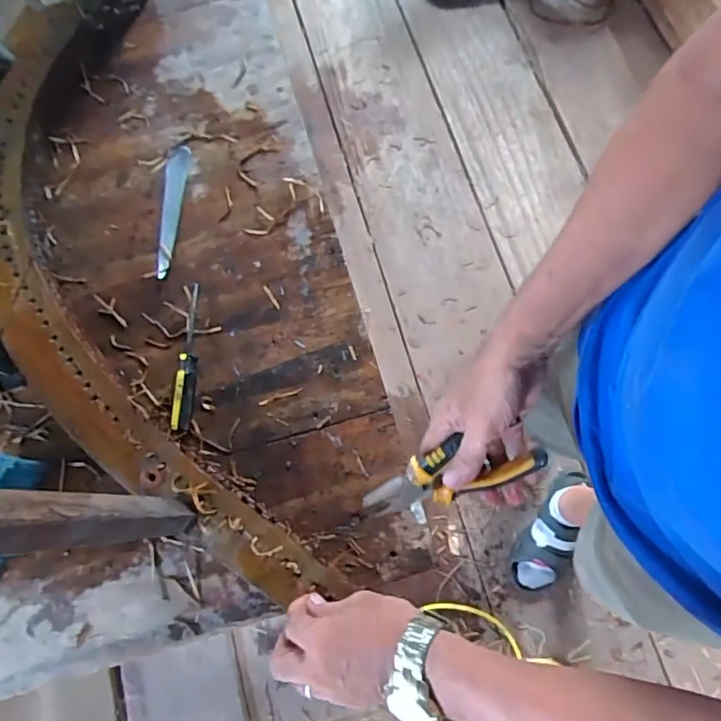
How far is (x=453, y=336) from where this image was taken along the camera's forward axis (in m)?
1.337

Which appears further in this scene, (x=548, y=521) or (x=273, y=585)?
(x=548, y=521)

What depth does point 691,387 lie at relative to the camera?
0.942 ft

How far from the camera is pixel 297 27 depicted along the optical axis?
1592 millimetres

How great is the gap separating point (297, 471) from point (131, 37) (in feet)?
2.126

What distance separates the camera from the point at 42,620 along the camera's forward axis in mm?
548

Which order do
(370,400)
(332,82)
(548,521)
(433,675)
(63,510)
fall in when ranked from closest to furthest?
1. (63,510)
2. (433,675)
3. (370,400)
4. (548,521)
5. (332,82)

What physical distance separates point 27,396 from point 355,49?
138.2 centimetres

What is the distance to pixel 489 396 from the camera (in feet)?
1.388

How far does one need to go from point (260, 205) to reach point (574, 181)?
3.469 ft

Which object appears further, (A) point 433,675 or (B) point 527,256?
(B) point 527,256

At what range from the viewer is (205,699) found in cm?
112.5

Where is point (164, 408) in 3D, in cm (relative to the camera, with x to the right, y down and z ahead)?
(-21.8, 5.3, 59.7)

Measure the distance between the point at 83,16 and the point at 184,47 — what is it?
0.415 ft

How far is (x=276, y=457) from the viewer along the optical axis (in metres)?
0.574

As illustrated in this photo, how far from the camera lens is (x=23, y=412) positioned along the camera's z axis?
614mm

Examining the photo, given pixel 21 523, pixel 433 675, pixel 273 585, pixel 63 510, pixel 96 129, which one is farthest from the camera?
pixel 96 129

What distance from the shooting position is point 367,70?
5.065 ft

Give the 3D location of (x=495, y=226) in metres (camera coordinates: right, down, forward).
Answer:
(0.351, -0.349, 1.391)

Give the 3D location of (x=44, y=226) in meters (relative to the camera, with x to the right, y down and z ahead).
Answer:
(-0.385, -0.163, 0.655)

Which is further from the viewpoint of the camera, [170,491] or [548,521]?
[548,521]

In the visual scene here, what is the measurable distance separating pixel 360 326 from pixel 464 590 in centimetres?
82.0

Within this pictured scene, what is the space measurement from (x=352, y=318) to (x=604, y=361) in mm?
276
